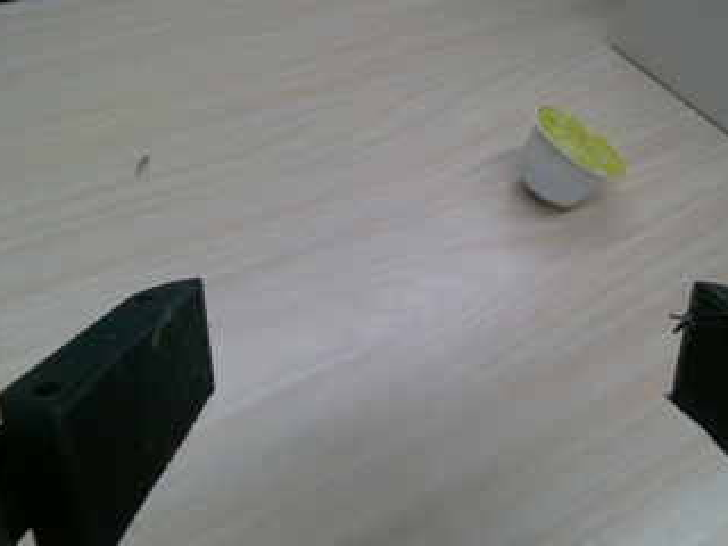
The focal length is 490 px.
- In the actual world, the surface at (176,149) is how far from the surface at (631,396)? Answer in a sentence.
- The actual distance between the surface at (176,149) and the surface at (631,396) is close to 26.4 centimetres.
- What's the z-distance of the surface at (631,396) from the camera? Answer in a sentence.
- The z-distance from the camera to the surface at (631,396) is 19.3 centimetres.
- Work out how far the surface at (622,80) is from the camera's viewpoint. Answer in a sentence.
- The distance from the camera to the surface at (622,80) is 31.5 centimetres.
